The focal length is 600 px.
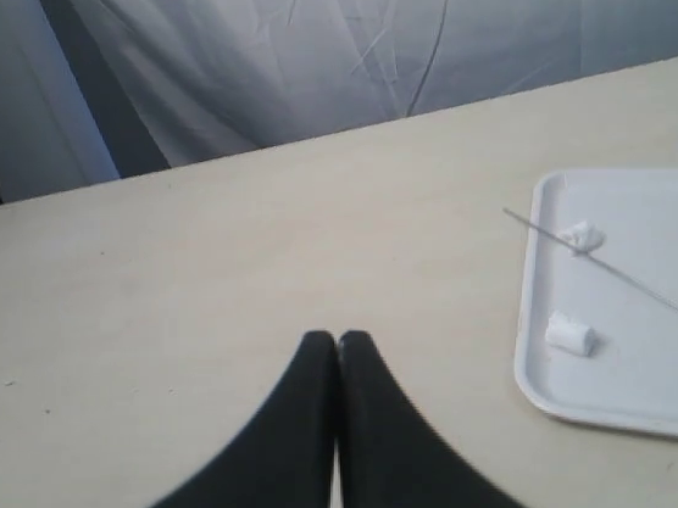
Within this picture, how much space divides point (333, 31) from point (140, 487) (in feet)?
1.953

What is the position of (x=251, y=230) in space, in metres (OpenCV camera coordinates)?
(-0.082, -0.022, 0.565)

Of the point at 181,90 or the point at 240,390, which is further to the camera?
the point at 181,90

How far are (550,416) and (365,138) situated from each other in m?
0.411

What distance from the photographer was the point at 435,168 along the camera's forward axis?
594 millimetres

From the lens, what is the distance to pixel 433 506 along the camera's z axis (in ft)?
0.213

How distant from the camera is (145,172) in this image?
103.6 centimetres

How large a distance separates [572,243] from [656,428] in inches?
6.41

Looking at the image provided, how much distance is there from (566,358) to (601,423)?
5.3cm

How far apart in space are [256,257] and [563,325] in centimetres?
26.0

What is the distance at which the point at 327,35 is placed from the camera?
76.8cm

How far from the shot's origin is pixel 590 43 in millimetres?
790

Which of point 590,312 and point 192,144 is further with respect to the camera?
point 192,144

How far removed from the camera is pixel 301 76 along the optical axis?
806 millimetres

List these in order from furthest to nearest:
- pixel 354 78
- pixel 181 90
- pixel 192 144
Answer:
pixel 192 144, pixel 181 90, pixel 354 78

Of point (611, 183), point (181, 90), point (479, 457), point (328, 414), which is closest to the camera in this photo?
point (328, 414)

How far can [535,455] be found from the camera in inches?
13.12

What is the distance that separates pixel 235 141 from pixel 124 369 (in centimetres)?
55.2

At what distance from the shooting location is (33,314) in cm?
51.7

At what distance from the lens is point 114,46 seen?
838 mm

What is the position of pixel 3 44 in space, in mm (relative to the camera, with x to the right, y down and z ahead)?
(-497, -310, 872)

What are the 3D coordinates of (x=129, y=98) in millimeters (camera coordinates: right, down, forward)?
(-324, -242, 916)

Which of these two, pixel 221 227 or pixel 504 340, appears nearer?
pixel 504 340
